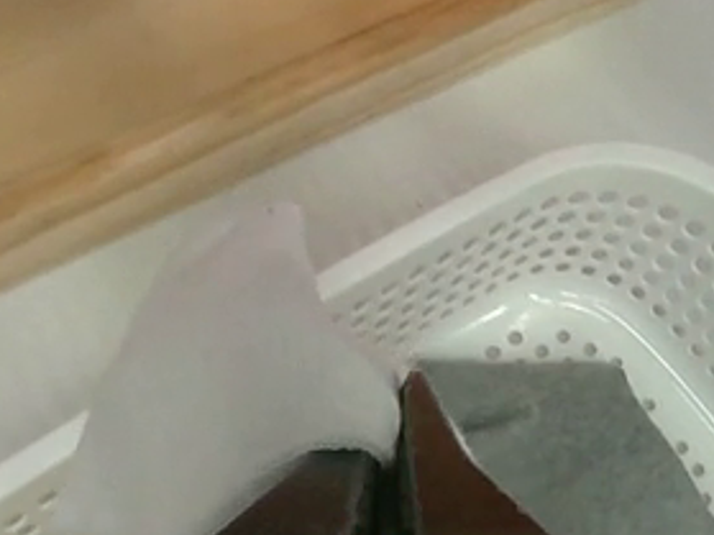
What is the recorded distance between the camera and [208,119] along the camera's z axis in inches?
14.89

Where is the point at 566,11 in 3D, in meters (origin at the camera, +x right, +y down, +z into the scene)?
(0.096, -0.117, 0.455)

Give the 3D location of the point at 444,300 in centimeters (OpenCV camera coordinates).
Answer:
(3.3, 1.3, 38.1)

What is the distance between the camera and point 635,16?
1.610 ft

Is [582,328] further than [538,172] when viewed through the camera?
Yes

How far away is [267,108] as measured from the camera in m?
0.386

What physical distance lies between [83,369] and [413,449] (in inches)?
11.54

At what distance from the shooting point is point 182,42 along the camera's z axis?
44.5 centimetres

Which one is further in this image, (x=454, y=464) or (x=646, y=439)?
(x=646, y=439)

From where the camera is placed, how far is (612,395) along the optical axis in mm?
382

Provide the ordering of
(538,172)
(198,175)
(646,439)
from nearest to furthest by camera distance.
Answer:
(538,172) → (646,439) → (198,175)

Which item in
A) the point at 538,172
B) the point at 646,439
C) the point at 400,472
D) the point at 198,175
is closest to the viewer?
the point at 400,472

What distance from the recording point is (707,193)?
35.6 cm

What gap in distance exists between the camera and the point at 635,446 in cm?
37.2

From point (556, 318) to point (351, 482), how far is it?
32.2 cm

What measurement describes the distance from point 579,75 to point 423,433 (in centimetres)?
38.0

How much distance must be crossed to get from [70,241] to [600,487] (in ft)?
0.725

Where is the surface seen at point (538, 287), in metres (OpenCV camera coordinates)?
(0.075, 0.009, 0.414)

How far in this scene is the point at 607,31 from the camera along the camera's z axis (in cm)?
48.5

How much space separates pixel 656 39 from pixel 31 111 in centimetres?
29.4

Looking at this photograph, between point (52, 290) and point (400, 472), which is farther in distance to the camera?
point (52, 290)

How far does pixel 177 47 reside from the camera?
44.3 centimetres

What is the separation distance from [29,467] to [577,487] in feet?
0.646
